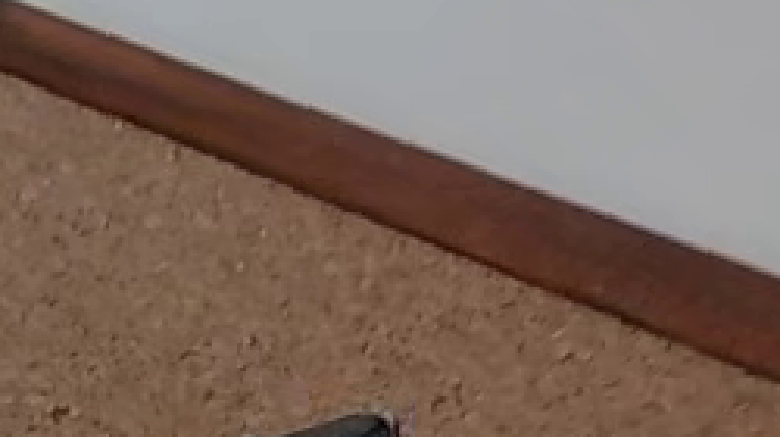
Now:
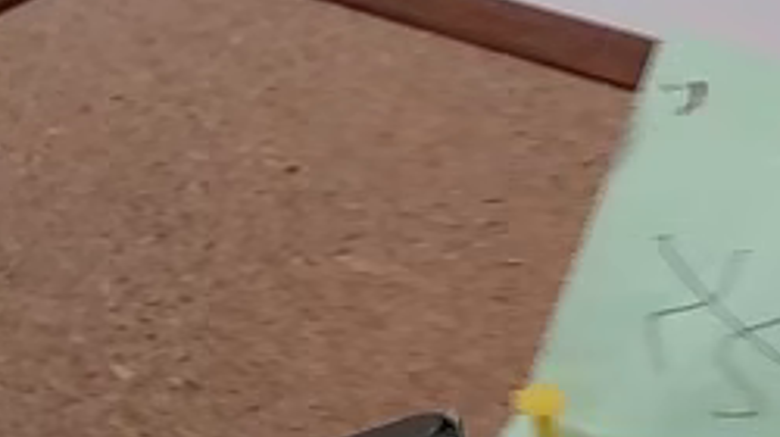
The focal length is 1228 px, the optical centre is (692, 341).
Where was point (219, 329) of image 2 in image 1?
out of view
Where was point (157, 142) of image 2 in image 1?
out of view
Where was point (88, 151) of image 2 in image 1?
out of view
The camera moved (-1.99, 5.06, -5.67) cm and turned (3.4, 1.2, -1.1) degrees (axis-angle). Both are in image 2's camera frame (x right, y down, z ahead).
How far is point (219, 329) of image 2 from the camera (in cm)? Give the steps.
In image 1: out of view, so can't triangulate
Depth by eye ≈ 19.3 cm
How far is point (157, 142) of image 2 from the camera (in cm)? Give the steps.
In image 1: out of view, so can't triangulate
Depth by eye ≈ 23.6 cm
